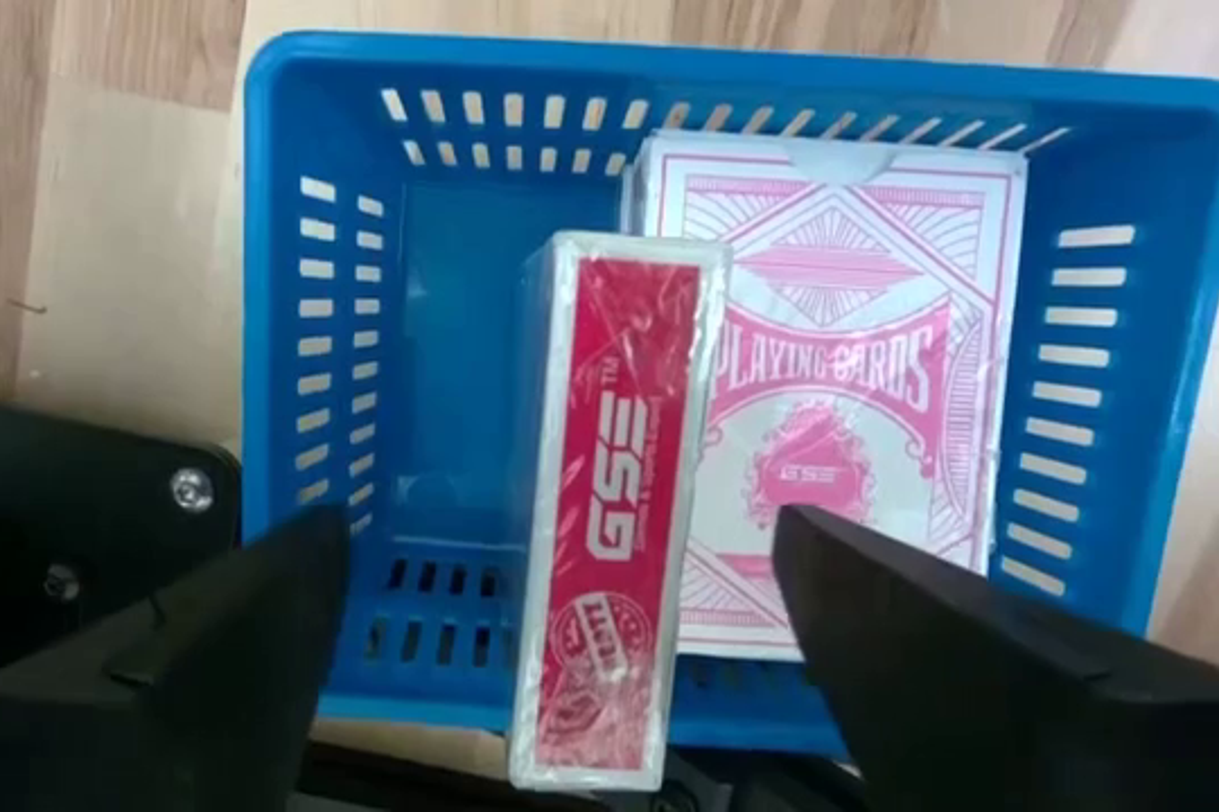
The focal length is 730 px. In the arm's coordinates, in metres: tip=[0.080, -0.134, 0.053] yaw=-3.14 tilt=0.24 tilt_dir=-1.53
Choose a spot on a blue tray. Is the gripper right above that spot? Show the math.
Blue tray: pixel (330, 339)
Where the gripper would land: (571, 540)
Gap right in the picture ≈ -0.044 m
Gap up in the picture ≈ 0.029 m
Picture right, in the arm's axes = (cos(yaw), sin(yaw)) = (cos(-3.14), sin(-3.14)) = (-1.000, -0.002)
Picture up, in the arm's axes = (-sin(yaw), cos(yaw)) = (0.002, -1.000)
Move = gap right × picture right + gap up × picture up = -0.044 × (-1.000, -0.002) + 0.029 × (0.002, -1.000) = (0.044, -0.029) m
New position = tip + move = (0.080, -0.134) + (0.044, -0.029) = (0.124, -0.163) m
Distance to move = √(0.044² + (-0.029)²) = 0.053 m
Lined up (within 0.02 m)? 0.053 ≥ 0.02, so no
